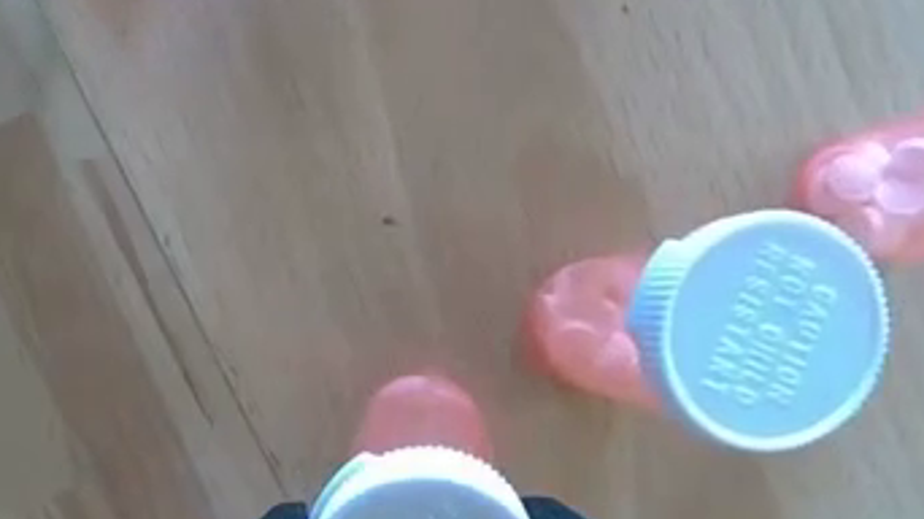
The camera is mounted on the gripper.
Grasp planning: width of the white cap at (757, 317), in cm? A rough figure will do. Format: JSON

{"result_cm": 3}

What is the distance between the camera and the white cap at (757, 317), in cm? A rough figure will do. Format: JSON

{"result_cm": 10}

